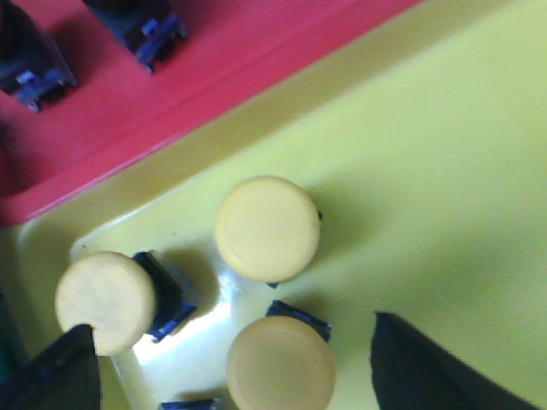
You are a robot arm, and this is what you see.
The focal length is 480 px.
The yellow button located at 279,363 is to the right of the end effector, true? (yes/no)
yes

The gripper needs to line up with the red tray located at 14,161; what side-to-side move does that take (metres)?
left 0.125 metres

Please tell me the depth of the red tray located at 14,161 as seen from the camera. Answer in metres.
0.272 metres

does the gripper's pointing line pass within 0.05 metres of the yellow tray located at 413,132
(yes/no)
no

